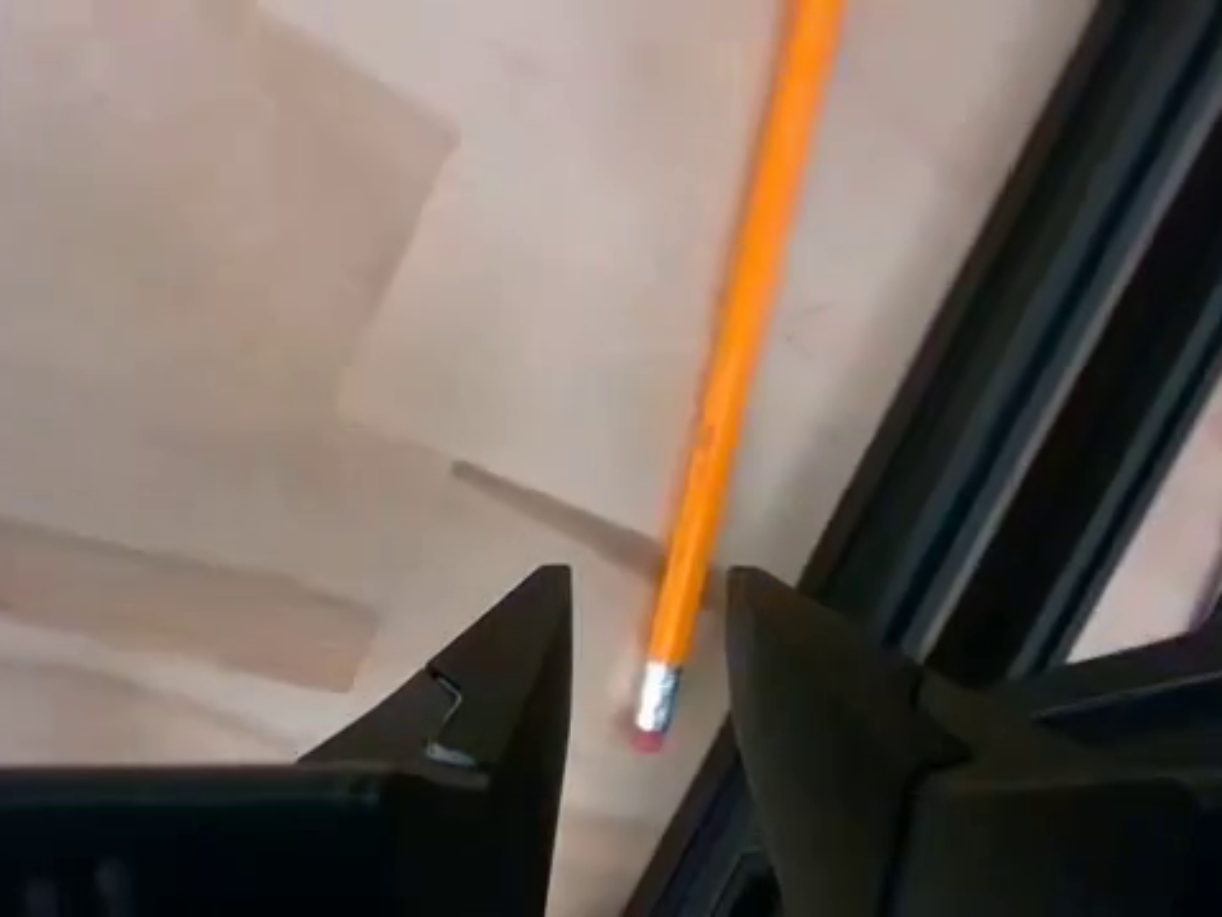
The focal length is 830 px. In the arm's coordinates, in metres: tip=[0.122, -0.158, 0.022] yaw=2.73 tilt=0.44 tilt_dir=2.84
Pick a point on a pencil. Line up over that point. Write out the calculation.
Pencil: at (731, 383)
Spot straight below the gripper: (542, 508)
Gap right in the image ≈ 0.037 m
Gap up in the image ≈ 0.020 m
Image right, in the arm's axes = (cos(yaw), sin(yaw)) = (cos(2.73), sin(2.73)) = (-0.916, 0.400)
Image up, in the arm's axes = (-sin(yaw), cos(yaw)) = (-0.400, -0.916)
Move = gap right × image right + gap up × image up = 0.037 × (-0.916, 0.400) + 0.020 × (-0.400, -0.916) = (-0.042, -0.004) m
Goal = tip + move = (0.122, -0.158) + (-0.042, -0.004) = (0.080, -0.162) m
Distance to move = √((-0.042)² + (-0.004)²) = 0.042 m
Lined up before the move (within 0.02 m)? 0.042 ≥ 0.02, so no
